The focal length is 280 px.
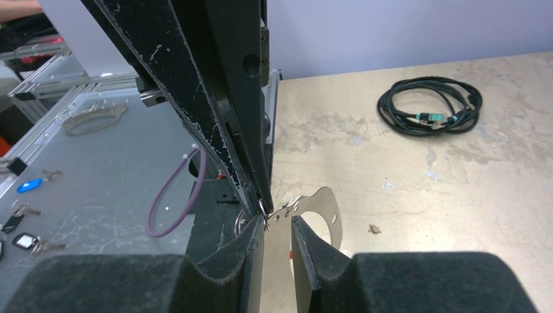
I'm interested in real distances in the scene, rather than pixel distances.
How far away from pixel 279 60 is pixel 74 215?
516 mm

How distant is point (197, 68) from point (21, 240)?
20.81 inches

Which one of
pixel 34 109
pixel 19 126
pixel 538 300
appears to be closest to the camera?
pixel 538 300

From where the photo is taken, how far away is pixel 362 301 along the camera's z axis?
3.0 centimetres

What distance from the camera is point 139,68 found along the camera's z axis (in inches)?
5.74

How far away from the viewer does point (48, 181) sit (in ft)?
1.763

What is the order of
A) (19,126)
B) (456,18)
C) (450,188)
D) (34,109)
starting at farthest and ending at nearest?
(19,126)
(34,109)
(456,18)
(450,188)

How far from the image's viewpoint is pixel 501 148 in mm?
444

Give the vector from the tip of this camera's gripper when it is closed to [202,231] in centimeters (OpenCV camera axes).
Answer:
(-11.2, 6.8, 26.4)

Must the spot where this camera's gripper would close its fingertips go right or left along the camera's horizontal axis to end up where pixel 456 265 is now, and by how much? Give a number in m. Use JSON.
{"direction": "right", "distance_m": 0.022}

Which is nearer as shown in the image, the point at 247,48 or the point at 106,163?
the point at 247,48

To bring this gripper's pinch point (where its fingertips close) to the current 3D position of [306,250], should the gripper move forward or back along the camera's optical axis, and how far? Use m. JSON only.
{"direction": "back", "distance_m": 0.057}

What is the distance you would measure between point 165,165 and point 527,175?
0.580 metres

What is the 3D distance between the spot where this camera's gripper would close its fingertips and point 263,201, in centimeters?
1.6

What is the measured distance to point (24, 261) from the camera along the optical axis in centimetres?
41.8

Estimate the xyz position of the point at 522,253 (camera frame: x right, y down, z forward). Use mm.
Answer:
(286, 111, 331)

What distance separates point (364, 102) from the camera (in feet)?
1.891

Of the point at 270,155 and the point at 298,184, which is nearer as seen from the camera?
the point at 298,184

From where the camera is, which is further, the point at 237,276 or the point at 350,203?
the point at 350,203

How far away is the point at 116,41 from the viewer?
0.390ft

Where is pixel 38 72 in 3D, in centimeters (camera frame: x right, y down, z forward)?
(-91.7, -33.1, 105.6)

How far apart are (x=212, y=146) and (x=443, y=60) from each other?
707 mm

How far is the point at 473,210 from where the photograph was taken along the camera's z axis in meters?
0.377

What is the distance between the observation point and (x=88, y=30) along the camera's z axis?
2.615 feet

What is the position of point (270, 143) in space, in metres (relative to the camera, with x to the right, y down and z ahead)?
(-0.019, -0.030, 0.525)

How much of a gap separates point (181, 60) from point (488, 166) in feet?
1.559

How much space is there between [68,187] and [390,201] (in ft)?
1.841
